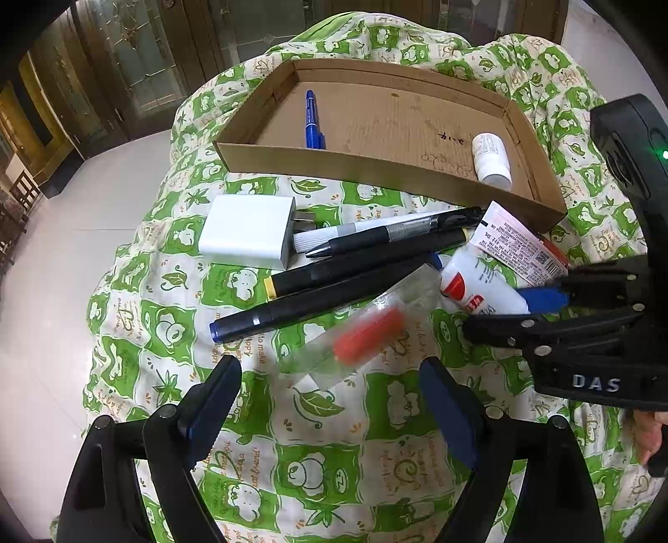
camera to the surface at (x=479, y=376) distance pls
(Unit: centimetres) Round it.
13 centimetres

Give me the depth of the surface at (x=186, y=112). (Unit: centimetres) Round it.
28 centimetres

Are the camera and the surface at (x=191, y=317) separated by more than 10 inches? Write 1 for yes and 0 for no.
0

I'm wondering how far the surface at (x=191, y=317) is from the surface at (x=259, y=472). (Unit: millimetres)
98 millimetres

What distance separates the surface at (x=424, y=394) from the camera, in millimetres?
99 millimetres

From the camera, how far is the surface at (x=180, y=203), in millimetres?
187 millimetres

